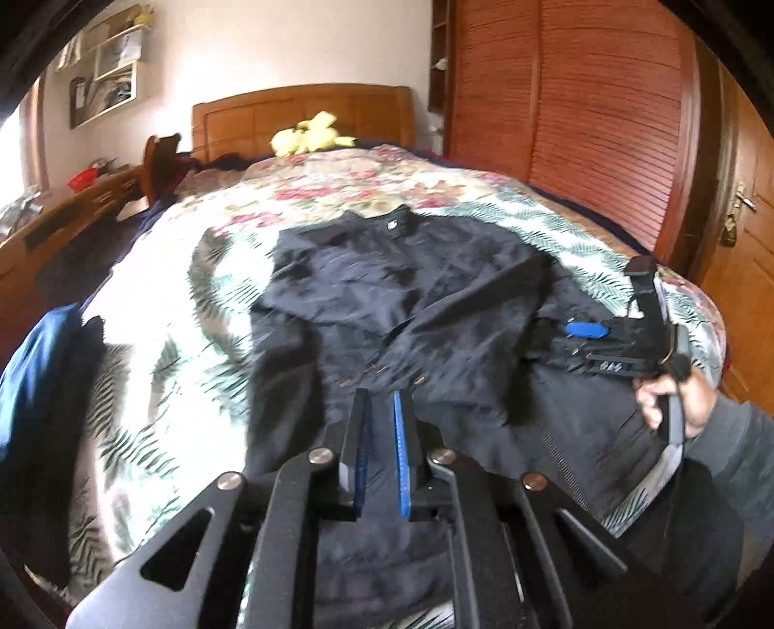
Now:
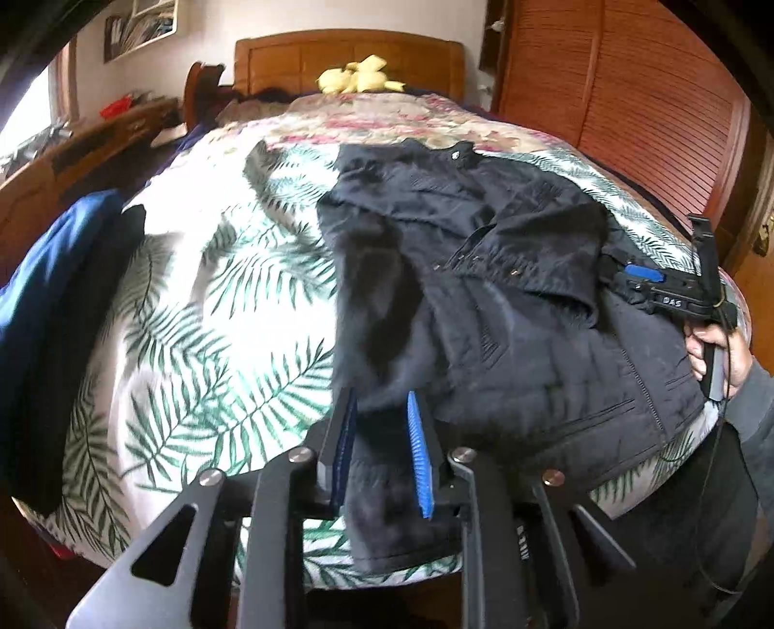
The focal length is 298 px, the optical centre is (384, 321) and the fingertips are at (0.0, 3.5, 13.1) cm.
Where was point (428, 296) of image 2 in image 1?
[329, 421]
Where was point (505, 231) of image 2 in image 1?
[419, 327]
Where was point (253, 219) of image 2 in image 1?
[192, 335]
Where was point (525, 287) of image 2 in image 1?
[428, 396]
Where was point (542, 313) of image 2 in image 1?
[444, 422]
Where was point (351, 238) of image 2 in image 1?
[267, 364]
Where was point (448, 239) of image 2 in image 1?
[365, 341]
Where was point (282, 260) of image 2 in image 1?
[214, 385]
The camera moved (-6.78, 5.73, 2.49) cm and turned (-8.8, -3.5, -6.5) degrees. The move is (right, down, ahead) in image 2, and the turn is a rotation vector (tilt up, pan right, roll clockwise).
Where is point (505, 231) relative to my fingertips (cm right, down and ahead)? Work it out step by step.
Same point in image 1: (419, 327)
Lens distortion: too large to triangulate
Depth by eye ~ 28.1 cm
Right of the camera ~ 12.5 cm
Down from the camera ~ -9.4 cm
From the fingertips = (right, down, depth) - fingertips = (12.5, -9.4, 28.1) - (0.0, 3.5, 13.1) = (12.5, -12.9, 15.0) cm
Would closing now pinch that exact spot? no
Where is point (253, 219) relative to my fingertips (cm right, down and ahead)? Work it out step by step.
Same point in image 1: (192, 335)
Lens distortion: too large to triangulate
Depth by eye ~ 29.1 cm
Right of the camera ~ -14.5 cm
Down from the camera ~ -11.2 cm
From the fingertips = (right, down, depth) - fingertips = (-14.5, -11.2, 29.1) - (0.0, 3.5, 13.1) = (-14.5, -14.7, 16.0) cm
Would closing now pinch that exact spot? no
